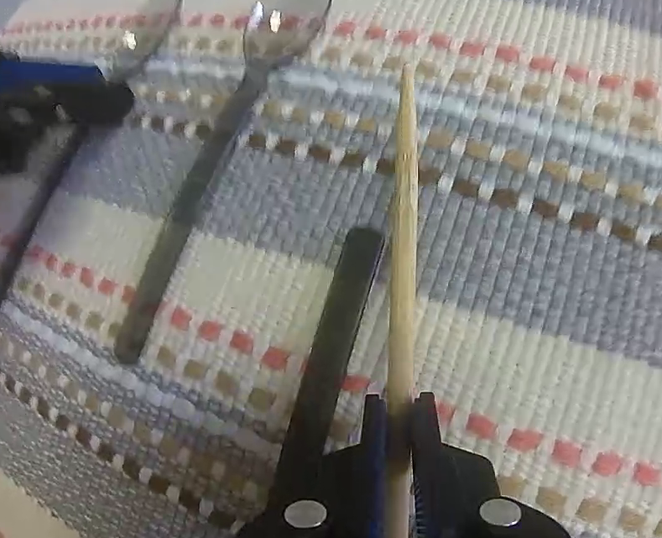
Prompt: which one is more distant the dark chopstick near [339, 315] or the surface at [154, 272]
Response: The surface at [154, 272].

Prompt: How far off is the surface at [406, 494] from whoever took this picture in inches? Write numbers in words.
Response: Five inches.

Prompt: Given the surface at [181, 179] and the surface at [385, 218], return the one farther from the camera.
Response: The surface at [181, 179].

Prompt: Is the surface at [134, 378] nearer to the point the photo was taken from than the mat near [654, 214]? (Y/N)
Response: N.

Prompt: Ranking the surface at [117, 54] and the light wooden chopstick near [406, 214] by distance from the camera, which comes out farther?
Response: The surface at [117, 54].

